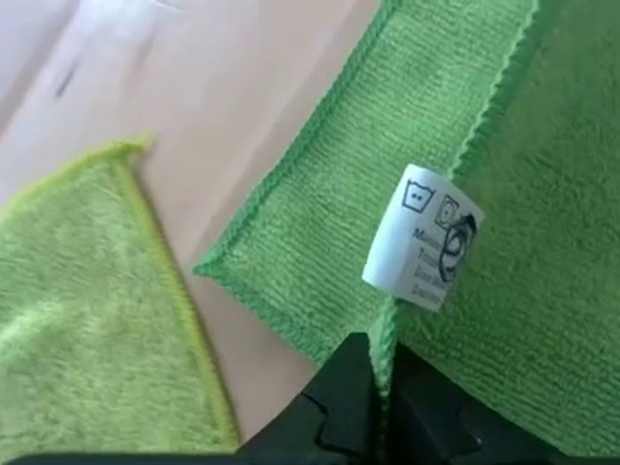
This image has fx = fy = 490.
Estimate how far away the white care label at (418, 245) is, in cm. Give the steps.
Real size ≈ 2.3 cm
Edge pixels: (395, 296), (449, 182)
Size in the image = √((449 - 395)² + (296 - 182)²) = 126 px
Depth = focal length · real size / size in the image = 490 · 2.3 / 126 = 8.9 cm
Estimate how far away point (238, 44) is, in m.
0.145
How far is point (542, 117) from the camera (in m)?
0.117
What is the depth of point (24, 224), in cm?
15.6
